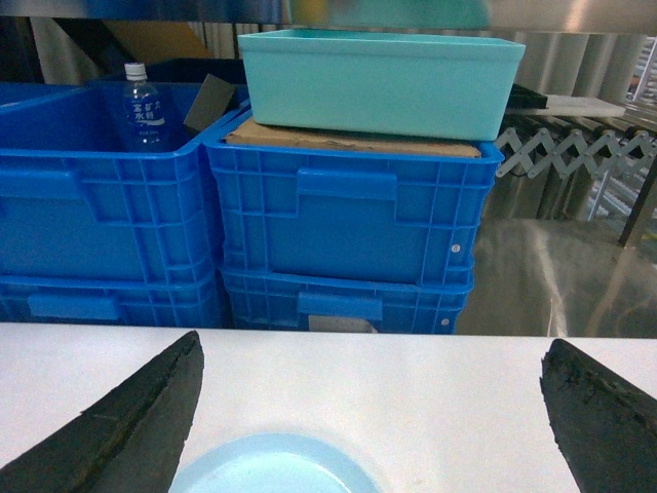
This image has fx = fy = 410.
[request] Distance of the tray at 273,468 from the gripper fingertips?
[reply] 29.3 centimeters
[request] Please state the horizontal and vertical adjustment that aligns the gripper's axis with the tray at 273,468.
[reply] left: 6.3 centimeters / down: 25.5 centimeters
